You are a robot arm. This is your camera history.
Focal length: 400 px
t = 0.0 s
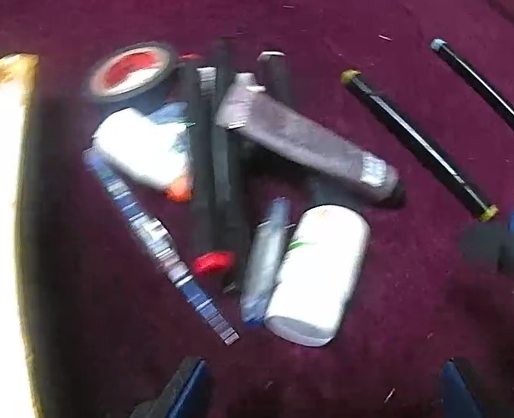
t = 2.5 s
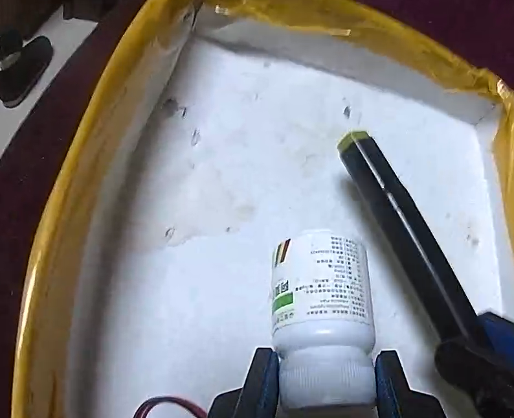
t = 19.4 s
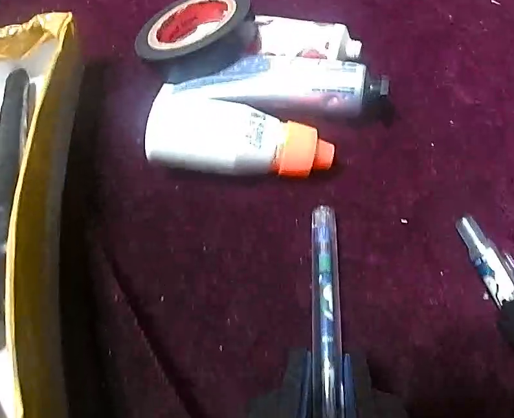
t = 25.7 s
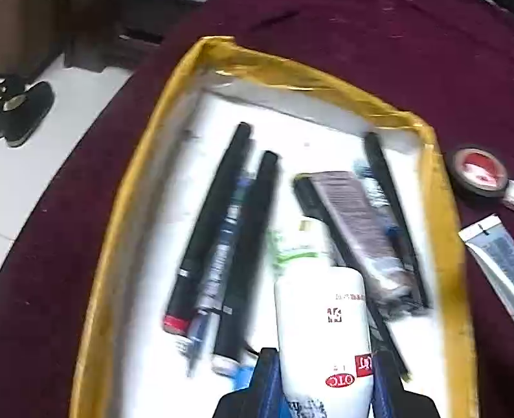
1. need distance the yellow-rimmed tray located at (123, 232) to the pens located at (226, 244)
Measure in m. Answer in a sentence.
The distance separating the yellow-rimmed tray located at (123, 232) and the pens located at (226, 244) is roughly 0.061 meters.
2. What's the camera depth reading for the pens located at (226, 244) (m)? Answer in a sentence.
The pens located at (226, 244) lie at roughly 0.211 meters from the camera.
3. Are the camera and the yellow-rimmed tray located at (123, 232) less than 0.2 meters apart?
yes
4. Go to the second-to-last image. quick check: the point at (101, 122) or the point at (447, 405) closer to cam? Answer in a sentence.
Depth-wise, of the point at (101, 122) and the point at (447, 405), the nearer is the point at (447, 405).
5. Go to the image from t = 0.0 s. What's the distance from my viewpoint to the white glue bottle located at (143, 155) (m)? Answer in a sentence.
The white glue bottle located at (143, 155) sits 0.197 meters from the camera.
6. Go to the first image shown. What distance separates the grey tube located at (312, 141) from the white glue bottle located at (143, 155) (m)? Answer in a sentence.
The actual distance between the grey tube located at (312, 141) and the white glue bottle located at (143, 155) is close to 0.087 meters.
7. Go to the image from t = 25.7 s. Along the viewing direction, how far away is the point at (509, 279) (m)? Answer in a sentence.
The point at (509, 279) appears at a camera distance of 0.161 meters.
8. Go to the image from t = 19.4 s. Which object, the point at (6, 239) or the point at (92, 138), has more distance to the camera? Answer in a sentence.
Out of the point at (6, 239) and the point at (92, 138), the one further from the camera is the point at (92, 138).
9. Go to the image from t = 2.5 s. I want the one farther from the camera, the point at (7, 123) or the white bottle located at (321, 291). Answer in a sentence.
Ranking the point at (7, 123) and the white bottle located at (321, 291) by depth, the farther comes out as the point at (7, 123).
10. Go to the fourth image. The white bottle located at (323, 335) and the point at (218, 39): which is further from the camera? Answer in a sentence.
Of the two, the white bottle located at (323, 335) and the point at (218, 39), the farther is the point at (218, 39).
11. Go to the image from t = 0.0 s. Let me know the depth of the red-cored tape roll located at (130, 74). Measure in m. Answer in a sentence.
From the lens, the red-cored tape roll located at (130, 74) is about 0.238 meters away.
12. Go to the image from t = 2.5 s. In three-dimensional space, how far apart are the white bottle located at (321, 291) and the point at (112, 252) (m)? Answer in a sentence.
The 3D distance between the white bottle located at (321, 291) and the point at (112, 252) comes to 0.074 meters.
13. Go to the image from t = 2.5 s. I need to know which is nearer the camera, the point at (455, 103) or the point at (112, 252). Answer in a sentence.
In the depth comparison of the point at (455, 103) and the point at (112, 252), the closer one is the point at (112, 252).
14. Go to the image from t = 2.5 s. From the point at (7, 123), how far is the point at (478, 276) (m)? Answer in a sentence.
In the real scene, the point at (7, 123) and the point at (478, 276) are separated by 1.217 meters, point to point.
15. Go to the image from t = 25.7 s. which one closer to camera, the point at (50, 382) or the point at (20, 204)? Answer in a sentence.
Between the point at (50, 382) and the point at (20, 204), the one that comes first in depth is the point at (50, 382).
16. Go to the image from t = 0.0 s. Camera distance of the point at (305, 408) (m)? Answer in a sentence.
The point at (305, 408) lies at roughly 0.161 meters from the camera.
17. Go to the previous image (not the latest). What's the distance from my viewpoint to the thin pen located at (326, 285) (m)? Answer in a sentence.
From the lens, the thin pen located at (326, 285) is about 0.131 meters away.
